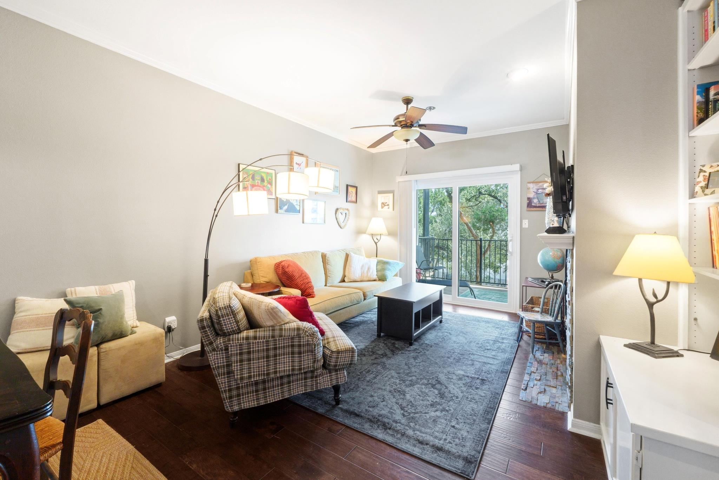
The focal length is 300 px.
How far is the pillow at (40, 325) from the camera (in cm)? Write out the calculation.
Edge pixels: (10, 328), (76, 328)
Real size: about 45.9 cm
Size in pixels = 76 - 10 = 66 px
Depth = focal length * real size / size in pixels = 300 * 45.9 / 66 = 208.6 cm
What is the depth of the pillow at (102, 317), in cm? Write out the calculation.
Edge pixels: (69, 306), (123, 292)
Real size: about 42.3 cm
Size in pixels = sqrt((123 - 69)^2 + (306 - 292)^2) = 56 px
Depth = focal length * real size / size in pixels = 300 * 42.3 / 56 = 226.6 cm
